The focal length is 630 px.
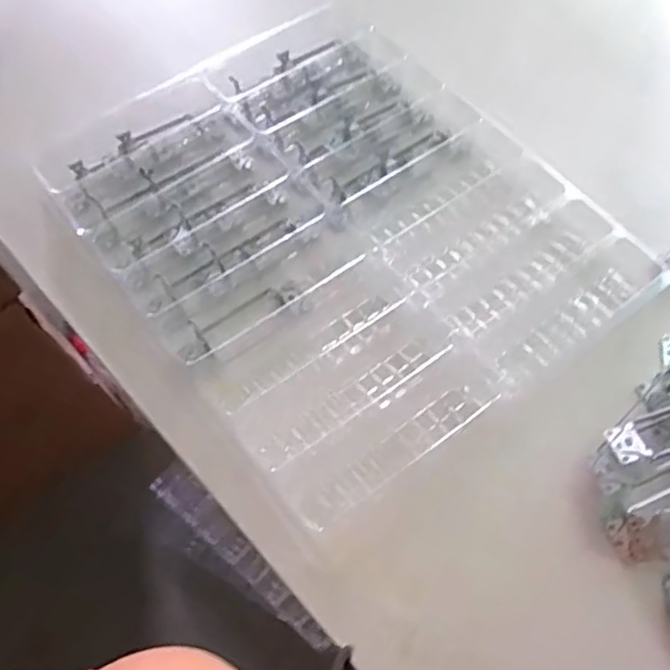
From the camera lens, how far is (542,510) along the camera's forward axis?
0.405 m

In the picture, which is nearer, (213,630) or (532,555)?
(532,555)

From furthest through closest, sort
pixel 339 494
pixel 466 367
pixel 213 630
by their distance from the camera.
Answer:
pixel 213 630
pixel 466 367
pixel 339 494

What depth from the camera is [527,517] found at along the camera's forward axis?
1.327ft

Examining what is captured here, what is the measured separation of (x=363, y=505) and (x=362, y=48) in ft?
1.472

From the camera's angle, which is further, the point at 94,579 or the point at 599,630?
the point at 94,579

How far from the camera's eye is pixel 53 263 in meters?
0.536

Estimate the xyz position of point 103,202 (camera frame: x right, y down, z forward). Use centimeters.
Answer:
(-19.1, -10.8, 58.2)

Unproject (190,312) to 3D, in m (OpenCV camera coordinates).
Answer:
(-0.108, -0.015, 0.506)

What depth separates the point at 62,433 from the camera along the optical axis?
120.3 cm

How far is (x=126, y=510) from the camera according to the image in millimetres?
1332

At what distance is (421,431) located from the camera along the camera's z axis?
17.46 inches

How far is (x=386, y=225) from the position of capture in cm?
55.5

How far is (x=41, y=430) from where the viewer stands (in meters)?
1.179

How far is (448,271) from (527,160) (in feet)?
0.383

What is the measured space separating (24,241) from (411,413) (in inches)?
13.72

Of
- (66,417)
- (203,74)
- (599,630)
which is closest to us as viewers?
(599,630)

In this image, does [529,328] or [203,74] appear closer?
[529,328]

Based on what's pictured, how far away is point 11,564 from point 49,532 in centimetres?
8.5

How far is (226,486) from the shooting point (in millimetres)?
444

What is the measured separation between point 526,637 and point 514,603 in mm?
22

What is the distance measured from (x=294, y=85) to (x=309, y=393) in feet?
1.055

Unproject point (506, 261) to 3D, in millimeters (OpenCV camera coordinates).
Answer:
(140, -59, 512)
